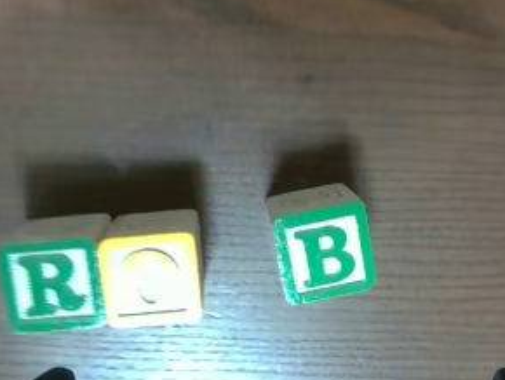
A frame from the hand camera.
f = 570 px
[request] How far should the jaws open to grab the green block at (317,217)?
[reply] 0.030 m
[request] How far away from the viewer does the green block at (317,217) sit?
1) 0.178 m
2) 0.500 m
3) 0.251 m
4) 0.355 m
[reply] 1
